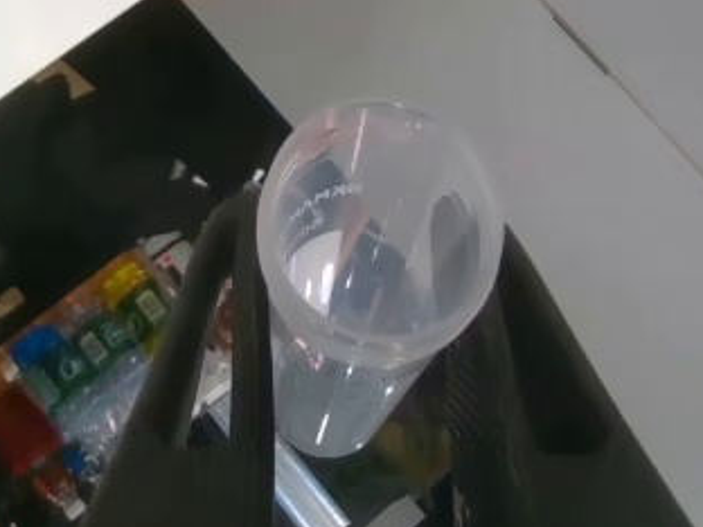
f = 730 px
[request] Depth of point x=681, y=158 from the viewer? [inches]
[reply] It's roughly 16.2 in from the lens.
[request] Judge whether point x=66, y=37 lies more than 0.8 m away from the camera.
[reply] no
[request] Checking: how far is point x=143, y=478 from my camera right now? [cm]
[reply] Its depth is about 7.6 cm.
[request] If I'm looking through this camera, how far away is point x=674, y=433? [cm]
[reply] Close to 48.3 cm.
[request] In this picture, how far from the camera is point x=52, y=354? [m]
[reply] Close to 0.881 m.
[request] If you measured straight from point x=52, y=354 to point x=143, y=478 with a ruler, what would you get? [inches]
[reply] Somewhere around 34.7 in.
